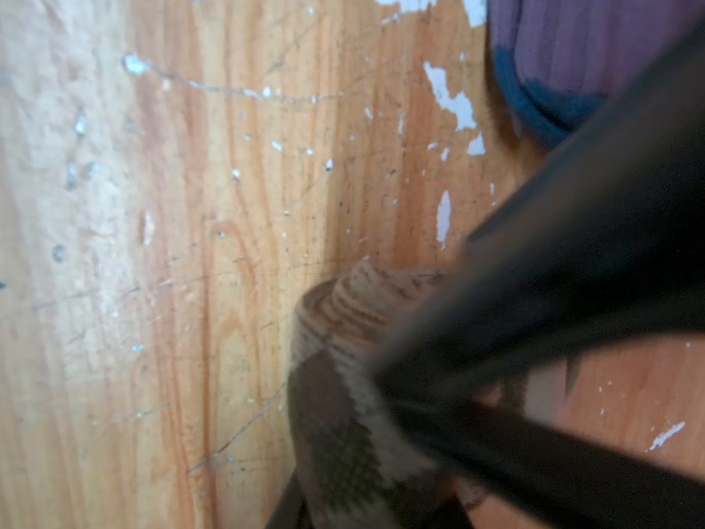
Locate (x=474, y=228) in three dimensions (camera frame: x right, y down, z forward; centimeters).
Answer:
(4.0, -1.1, 10.7)

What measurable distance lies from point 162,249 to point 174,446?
51mm

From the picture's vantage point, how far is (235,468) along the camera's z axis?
99 mm

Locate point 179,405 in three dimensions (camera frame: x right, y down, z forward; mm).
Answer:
(-46, 35, 90)

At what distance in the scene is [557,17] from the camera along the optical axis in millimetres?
88

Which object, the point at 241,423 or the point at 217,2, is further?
the point at 241,423

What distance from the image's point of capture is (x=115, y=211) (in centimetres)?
7.8

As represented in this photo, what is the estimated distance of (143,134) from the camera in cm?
7.6

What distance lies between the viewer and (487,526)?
14.0cm

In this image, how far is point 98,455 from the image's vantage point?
0.286 ft

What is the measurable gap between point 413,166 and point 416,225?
0.054 ft

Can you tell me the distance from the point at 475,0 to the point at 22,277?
0.428 ft

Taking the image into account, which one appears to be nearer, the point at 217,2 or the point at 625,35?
the point at 217,2

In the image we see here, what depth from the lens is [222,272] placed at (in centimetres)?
8.7

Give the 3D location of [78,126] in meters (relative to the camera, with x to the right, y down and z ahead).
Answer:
(-0.058, -0.027, 0.073)

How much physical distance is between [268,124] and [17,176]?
52 mm

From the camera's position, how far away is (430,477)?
0.200ft

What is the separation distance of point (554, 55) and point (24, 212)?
134 millimetres

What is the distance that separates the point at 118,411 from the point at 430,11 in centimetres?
12.8

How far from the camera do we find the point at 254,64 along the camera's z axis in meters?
0.080
